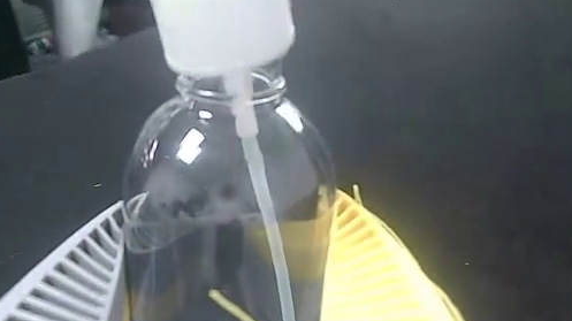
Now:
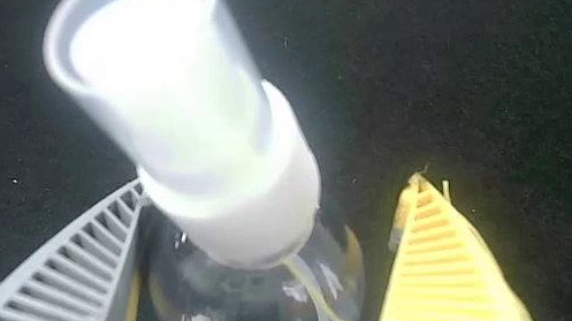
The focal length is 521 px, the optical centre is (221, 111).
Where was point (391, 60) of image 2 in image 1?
[362, 134]
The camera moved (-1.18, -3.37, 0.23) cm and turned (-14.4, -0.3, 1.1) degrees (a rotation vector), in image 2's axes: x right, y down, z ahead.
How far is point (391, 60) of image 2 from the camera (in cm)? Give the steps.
Same point in image 1: (362, 134)
Lens distortion: small
With the camera's turn undone = (362, 134) rotated by (14.4, 0.3, -1.1) degrees = (367, -1)
Parallax in y = -1 − 60 = -61 px
Pixels from centre = -1 − 111 = -112 px
Depth = (focal length × move down − pixels from centre × move ahead) ÷ parallax = (521 × (-3.37) − (-112) × 0.23) ÷ (-61) = (-1755.77 − (-25.76)) ÷ (-61) = -1730.01 ÷ (-61) = 28.4 cm
